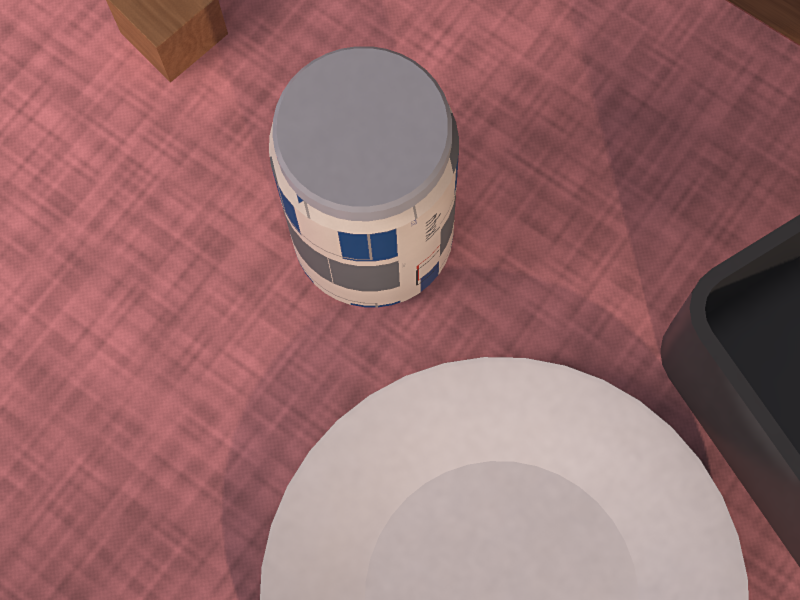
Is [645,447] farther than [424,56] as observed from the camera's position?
No

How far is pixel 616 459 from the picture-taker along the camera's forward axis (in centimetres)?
68.4

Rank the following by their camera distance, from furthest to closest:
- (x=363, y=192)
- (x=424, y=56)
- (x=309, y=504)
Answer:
(x=424, y=56), (x=309, y=504), (x=363, y=192)

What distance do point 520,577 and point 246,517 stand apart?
140 mm

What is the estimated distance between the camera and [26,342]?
0.72 m

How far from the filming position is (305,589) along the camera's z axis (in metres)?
0.67

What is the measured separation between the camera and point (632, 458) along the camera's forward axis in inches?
26.85

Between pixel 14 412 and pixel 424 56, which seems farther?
pixel 424 56

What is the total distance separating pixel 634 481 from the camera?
2.235 feet

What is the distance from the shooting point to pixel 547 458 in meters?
0.69

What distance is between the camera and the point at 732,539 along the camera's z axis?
0.66m

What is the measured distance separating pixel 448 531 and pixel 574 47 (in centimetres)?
27.6

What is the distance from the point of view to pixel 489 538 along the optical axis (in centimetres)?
68.1

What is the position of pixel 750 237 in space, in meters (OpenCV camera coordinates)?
(0.186, -0.033, 0.727)

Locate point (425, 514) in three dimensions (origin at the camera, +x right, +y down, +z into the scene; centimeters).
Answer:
(1.3, 10.7, 68.5)

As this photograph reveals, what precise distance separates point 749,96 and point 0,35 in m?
0.42

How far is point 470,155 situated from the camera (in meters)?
0.74

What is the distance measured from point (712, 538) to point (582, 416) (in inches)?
3.38

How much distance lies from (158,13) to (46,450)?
0.23m

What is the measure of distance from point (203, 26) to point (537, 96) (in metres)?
0.18

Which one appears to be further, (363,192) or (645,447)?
(645,447)

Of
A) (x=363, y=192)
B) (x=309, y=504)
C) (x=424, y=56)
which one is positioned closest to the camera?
(x=363, y=192)

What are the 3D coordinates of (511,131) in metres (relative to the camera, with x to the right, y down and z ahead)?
(0.061, -0.092, 0.747)
